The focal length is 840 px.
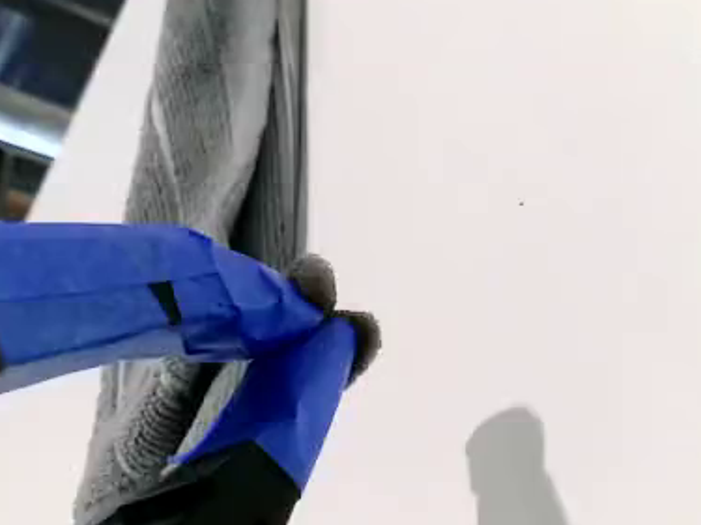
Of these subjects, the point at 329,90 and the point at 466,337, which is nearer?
the point at 466,337

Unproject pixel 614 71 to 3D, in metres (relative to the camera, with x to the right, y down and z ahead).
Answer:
(0.048, -0.034, 0.149)

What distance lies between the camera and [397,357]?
0.183 meters

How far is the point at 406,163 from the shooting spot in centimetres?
20.2

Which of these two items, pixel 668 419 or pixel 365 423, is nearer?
pixel 668 419

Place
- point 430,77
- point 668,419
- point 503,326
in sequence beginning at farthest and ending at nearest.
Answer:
point 430,77 > point 503,326 > point 668,419

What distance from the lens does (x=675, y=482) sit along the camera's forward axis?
4.59 inches

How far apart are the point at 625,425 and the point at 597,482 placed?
1.0 centimetres

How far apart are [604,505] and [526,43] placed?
9.6 cm

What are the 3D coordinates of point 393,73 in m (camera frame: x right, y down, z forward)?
(0.011, -0.050, 0.221)

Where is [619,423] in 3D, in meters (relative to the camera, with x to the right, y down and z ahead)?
(0.041, 0.025, 0.128)

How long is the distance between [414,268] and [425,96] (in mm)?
45

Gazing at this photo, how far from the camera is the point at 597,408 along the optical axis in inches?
5.20

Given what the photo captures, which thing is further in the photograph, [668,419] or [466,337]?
[466,337]

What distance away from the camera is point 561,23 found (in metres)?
0.166

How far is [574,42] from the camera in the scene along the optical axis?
16.1 cm

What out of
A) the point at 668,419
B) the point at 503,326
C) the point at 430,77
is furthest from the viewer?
the point at 430,77

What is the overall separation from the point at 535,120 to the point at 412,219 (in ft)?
0.132

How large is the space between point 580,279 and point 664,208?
0.019 m

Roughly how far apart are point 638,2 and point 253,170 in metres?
0.142

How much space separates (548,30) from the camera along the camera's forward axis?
169mm

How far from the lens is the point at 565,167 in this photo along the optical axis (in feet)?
0.503

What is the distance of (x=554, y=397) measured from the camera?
0.140 metres
